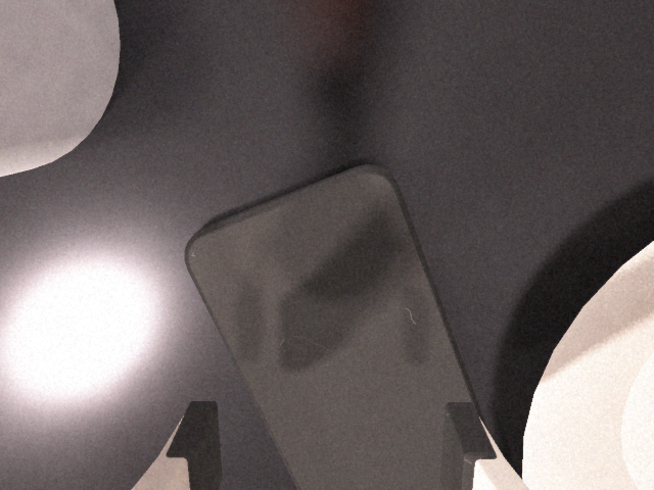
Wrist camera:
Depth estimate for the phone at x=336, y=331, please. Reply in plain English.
The photo places the phone at x=336, y=331 at a depth of 6.8 inches.
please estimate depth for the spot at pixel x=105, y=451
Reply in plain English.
The distance from the camera to the spot at pixel x=105, y=451 is 7.8 inches.
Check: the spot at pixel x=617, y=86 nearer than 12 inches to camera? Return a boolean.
True
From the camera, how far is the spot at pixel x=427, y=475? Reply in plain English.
The estimated depth of the spot at pixel x=427, y=475 from the camera is 7.4 inches.
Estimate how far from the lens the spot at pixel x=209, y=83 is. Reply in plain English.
The z-distance from the camera to the spot at pixel x=209, y=83 is 6.2 inches.
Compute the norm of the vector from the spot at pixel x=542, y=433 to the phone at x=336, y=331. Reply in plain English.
The 3D distance between the spot at pixel x=542, y=433 and the phone at x=336, y=331 comes to 3.0 inches.
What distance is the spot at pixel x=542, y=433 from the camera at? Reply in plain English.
As far as I can tell, the spot at pixel x=542, y=433 is 6.8 inches from the camera.
